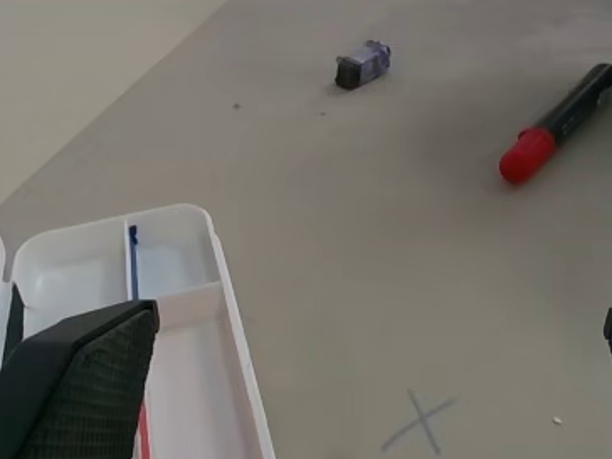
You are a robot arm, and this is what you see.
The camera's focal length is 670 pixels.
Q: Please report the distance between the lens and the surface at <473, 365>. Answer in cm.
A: Roughly 22.5 cm.
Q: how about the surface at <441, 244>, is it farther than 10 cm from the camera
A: Yes
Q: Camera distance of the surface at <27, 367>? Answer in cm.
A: 7.3 cm or so.
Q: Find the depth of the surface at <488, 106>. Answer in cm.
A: That's 37.1 cm.
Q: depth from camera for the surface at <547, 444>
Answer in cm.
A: I'd estimate 19.7 cm.
